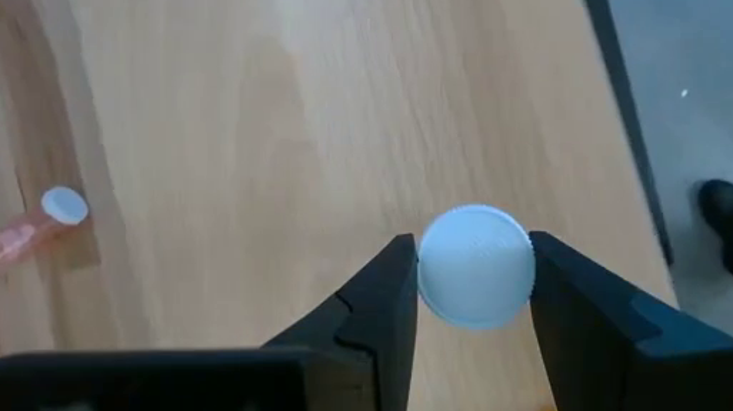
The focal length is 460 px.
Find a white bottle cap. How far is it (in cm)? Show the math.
Pixel: (476, 266)
Opposite edges: (476, 204), (476, 328)
Size in the image = 328 - 204 = 124 px
Actual size: about 2.7 cm
Depth = focal length * actual size / size in the image = 460 * 2.7 / 124 = 10.0 cm
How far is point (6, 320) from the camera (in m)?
0.173
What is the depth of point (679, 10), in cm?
117.5
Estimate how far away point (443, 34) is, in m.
0.180
